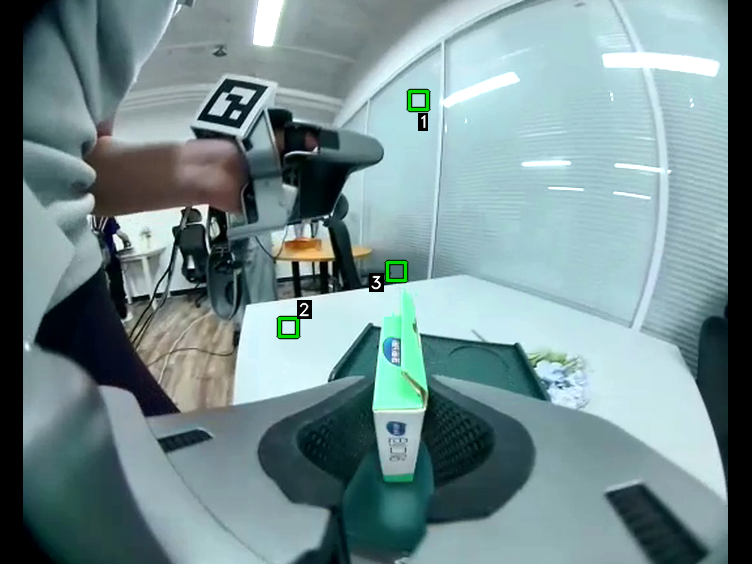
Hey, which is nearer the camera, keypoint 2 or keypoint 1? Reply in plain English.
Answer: Keypoint 2, it seems.
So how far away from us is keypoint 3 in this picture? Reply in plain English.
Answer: Keypoint 3 sits about 1.823 m away.
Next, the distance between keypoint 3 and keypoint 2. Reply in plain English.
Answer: About 1.413 m, straight-line.
